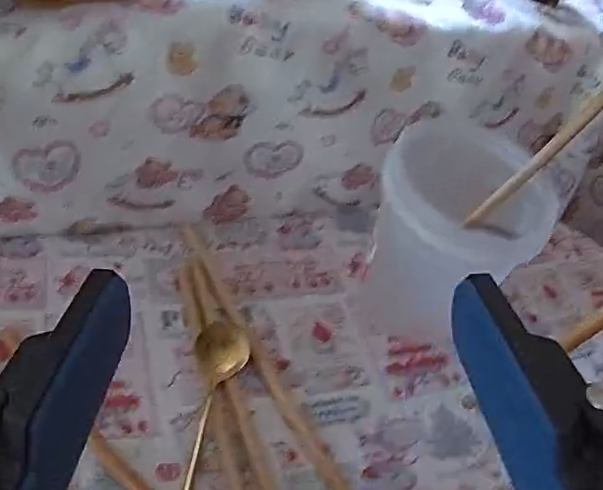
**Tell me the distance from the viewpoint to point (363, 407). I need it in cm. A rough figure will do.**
30 cm

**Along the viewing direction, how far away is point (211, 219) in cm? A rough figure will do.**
36 cm

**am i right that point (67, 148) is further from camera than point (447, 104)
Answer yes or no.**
no

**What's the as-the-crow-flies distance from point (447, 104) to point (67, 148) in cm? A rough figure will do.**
23 cm

